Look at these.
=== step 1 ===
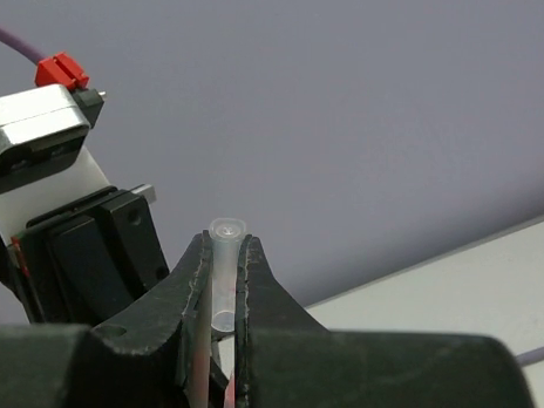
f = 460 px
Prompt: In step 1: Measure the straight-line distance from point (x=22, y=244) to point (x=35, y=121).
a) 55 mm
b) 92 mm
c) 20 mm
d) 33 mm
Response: a) 55 mm

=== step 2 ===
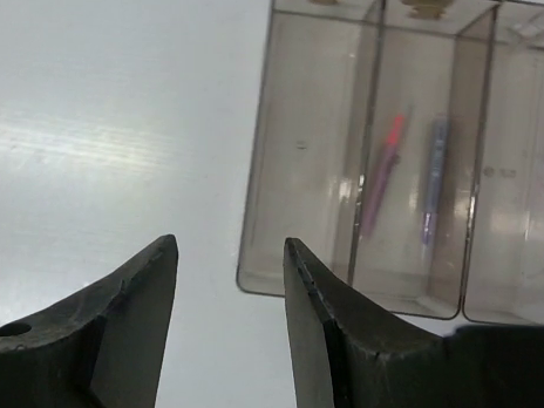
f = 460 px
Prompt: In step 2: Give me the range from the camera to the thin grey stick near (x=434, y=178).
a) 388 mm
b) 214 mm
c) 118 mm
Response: a) 388 mm

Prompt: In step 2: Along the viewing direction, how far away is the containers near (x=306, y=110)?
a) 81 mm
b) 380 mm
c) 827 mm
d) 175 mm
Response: b) 380 mm

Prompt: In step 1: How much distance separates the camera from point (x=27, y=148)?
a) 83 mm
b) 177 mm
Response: b) 177 mm

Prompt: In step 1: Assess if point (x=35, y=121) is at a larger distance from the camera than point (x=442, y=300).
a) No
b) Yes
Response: a) No

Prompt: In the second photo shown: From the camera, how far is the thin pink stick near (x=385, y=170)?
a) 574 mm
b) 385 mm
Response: b) 385 mm

